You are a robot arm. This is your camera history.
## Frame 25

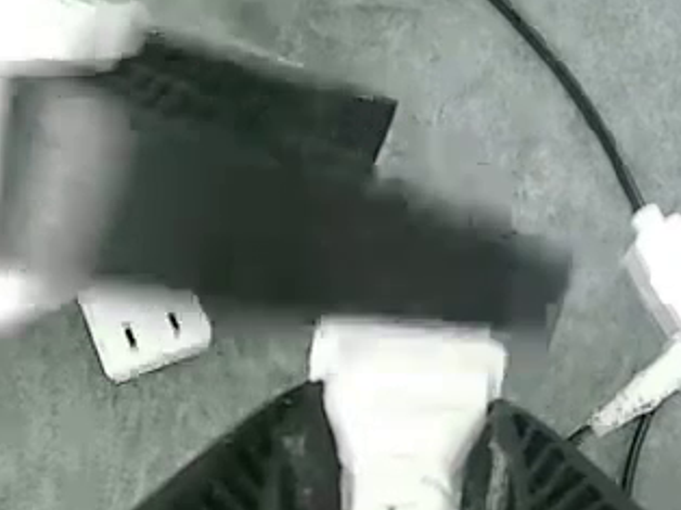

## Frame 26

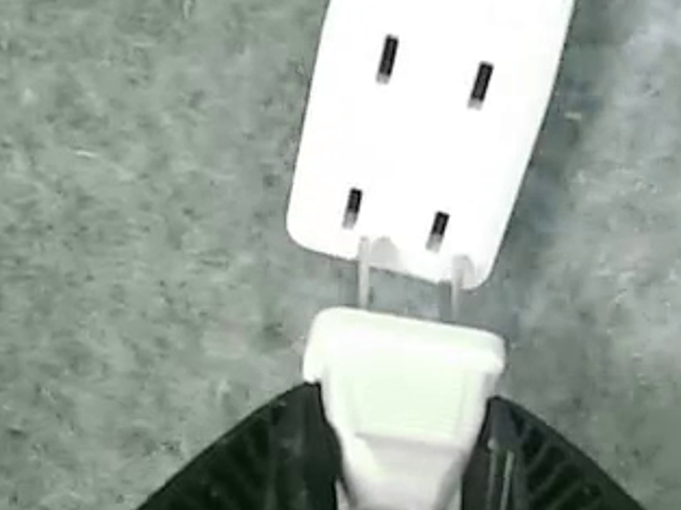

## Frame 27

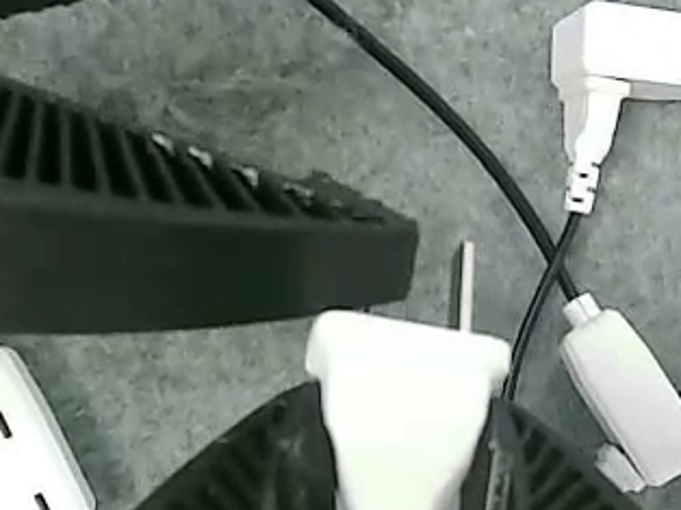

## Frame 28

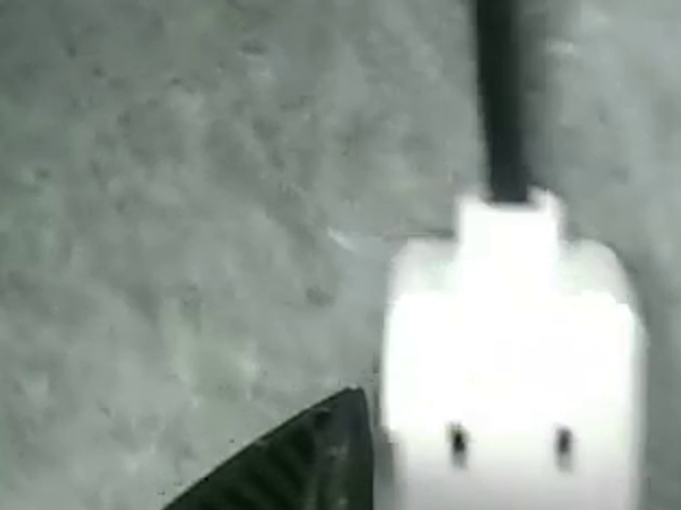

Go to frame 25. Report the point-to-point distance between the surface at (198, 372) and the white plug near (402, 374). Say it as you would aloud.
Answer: Eighteen centimetres
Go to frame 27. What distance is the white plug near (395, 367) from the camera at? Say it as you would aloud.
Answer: Thirteen centimetres
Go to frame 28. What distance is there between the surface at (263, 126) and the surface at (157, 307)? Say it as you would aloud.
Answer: Three centimetres
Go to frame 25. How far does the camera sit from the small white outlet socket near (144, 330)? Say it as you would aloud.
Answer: Twenty-eight centimetres
